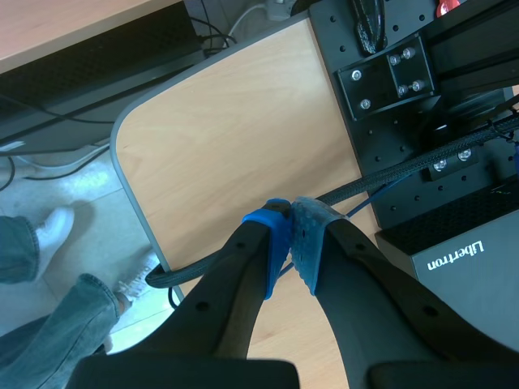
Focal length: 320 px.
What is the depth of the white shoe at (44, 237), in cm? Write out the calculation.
Real size ≈ 7.3 cm
Opposite edges: (36, 232), (59, 247)
Apparent size = √((59 - 36)² + (247 - 232)²) = 27 px
Depth = focal length × real size / apparent size = 320 × 7.3 / 27 = 86.5 cm
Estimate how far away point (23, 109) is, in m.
0.46
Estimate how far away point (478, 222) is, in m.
0.30
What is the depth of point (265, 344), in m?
0.38
